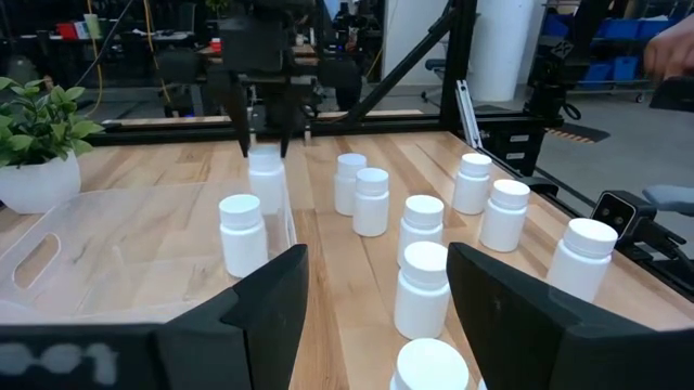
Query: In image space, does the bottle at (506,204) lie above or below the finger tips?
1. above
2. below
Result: 1
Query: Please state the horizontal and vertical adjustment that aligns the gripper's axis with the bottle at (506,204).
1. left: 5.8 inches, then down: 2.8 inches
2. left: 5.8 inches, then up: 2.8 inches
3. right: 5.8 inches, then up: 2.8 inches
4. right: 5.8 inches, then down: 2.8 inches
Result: 4
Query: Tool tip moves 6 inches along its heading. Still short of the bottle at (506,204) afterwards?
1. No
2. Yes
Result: 2
